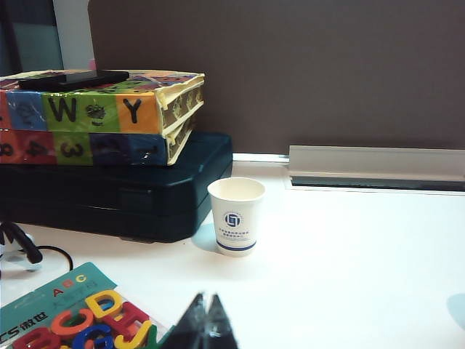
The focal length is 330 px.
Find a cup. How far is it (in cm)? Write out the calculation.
Pixel: (228, 211)
Endpoints: (236, 177), (236, 256)
Span in pixels = 256 - 177 = 79 px
Real span ~ 10.2 cm
Depth = focal length * real span / span in pixels = 330 * 10.2 / 79 = 42.6 cm
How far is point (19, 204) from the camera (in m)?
0.483
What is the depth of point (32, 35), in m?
1.438
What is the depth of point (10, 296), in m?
0.356
